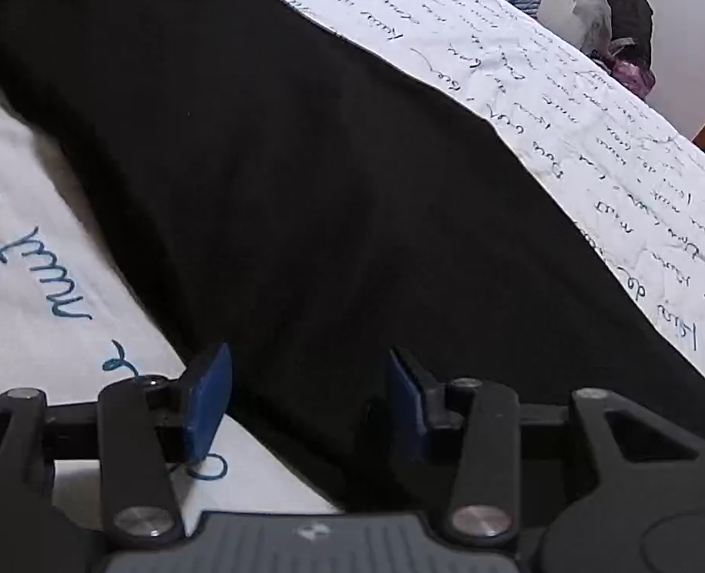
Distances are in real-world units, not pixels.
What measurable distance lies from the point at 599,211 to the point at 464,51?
0.675ft

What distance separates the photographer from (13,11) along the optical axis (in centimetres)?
20.7

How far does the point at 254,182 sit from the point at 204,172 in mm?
20

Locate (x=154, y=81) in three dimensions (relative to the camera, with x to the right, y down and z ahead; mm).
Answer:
(-87, -89, 228)

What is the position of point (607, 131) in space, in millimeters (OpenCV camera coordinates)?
(263, -152, 527)

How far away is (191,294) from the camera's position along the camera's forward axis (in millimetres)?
170

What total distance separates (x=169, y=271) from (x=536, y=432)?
127 mm

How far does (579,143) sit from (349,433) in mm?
397

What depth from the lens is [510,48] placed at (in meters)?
0.573

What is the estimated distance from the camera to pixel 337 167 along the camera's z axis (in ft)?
0.814

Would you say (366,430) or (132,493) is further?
(366,430)

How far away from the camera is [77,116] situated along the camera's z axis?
0.192 metres

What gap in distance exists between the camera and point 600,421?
0.267 feet

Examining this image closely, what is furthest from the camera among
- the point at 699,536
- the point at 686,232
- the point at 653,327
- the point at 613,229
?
the point at 686,232

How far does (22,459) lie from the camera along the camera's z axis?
0.065 metres

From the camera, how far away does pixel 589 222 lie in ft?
1.172

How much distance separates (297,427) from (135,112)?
0.143 m

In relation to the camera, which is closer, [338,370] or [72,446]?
[72,446]

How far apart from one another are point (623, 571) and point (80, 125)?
212mm

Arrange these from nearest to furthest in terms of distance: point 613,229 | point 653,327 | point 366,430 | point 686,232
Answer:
point 366,430 < point 653,327 < point 613,229 < point 686,232

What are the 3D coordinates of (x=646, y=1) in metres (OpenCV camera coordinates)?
(1.395, -1.274, 2.160)

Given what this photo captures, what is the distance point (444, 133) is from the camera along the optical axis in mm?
319
